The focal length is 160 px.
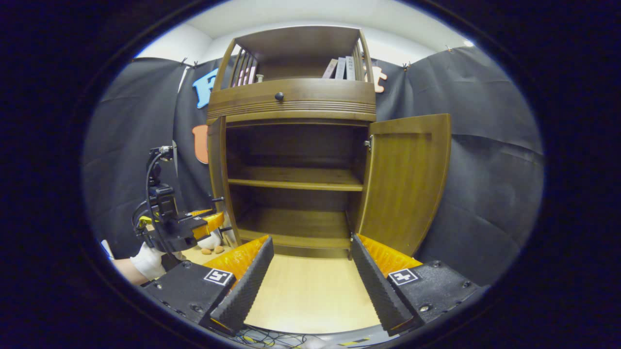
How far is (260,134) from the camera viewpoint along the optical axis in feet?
2.421

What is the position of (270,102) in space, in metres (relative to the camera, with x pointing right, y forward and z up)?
(-0.116, 0.382, 0.246)

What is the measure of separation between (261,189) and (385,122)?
2.329 ft

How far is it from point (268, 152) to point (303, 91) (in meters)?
0.460

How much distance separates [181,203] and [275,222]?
2.737ft

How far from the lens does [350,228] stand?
2.032 feet

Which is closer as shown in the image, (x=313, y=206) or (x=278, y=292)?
(x=278, y=292)

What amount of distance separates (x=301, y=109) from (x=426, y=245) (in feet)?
3.855

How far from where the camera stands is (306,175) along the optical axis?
578mm

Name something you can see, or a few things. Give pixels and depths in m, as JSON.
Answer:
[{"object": "bottom board", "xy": [291, 228], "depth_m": 0.659}, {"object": "double-door shoe cabinet", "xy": [291, 104], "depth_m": 0.383}]

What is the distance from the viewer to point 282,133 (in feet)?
2.427

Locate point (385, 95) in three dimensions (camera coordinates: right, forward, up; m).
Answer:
(0.532, 0.865, 0.670)

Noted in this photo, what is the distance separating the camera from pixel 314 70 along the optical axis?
25.75 inches

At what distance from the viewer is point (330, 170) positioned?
2.150 feet

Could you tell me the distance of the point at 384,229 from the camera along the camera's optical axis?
0.313 meters

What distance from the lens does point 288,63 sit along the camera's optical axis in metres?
0.641

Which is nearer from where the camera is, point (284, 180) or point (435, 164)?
point (435, 164)

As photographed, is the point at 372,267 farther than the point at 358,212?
No
